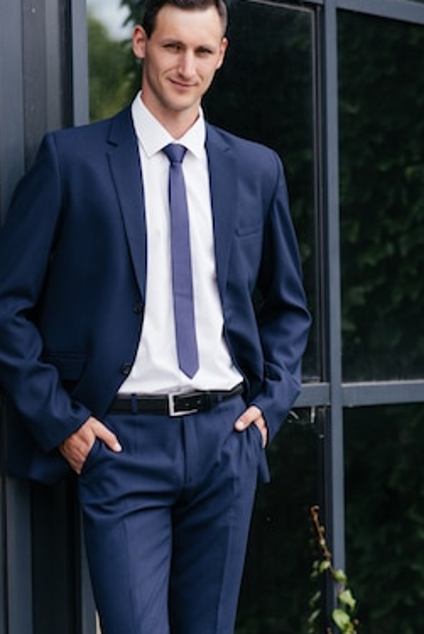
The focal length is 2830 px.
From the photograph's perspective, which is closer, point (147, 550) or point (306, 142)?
point (147, 550)

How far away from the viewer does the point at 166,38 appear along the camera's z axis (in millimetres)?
5832

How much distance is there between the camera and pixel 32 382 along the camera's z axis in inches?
228

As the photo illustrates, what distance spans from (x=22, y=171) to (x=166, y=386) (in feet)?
2.14

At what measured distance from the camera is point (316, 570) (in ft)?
24.8

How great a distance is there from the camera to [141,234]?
5.87m

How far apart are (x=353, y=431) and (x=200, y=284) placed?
74.1 inches

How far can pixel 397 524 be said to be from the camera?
831 centimetres

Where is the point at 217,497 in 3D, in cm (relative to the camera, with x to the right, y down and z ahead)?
(1, 38, 599)

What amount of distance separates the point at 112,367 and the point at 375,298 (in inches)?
92.5

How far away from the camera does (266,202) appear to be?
633cm

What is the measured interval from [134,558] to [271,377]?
2.32 ft

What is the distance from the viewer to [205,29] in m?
5.85

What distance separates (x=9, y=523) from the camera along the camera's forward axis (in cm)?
619

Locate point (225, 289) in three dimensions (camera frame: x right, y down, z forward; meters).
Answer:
(0.03, -0.06, 6.06)

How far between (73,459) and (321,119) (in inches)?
75.7

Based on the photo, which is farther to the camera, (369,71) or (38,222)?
(369,71)

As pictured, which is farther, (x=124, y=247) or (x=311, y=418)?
(x=311, y=418)

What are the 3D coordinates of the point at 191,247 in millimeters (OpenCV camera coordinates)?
(-43, -146, 5971)

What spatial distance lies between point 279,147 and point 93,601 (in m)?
1.55

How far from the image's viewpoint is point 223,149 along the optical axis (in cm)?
618
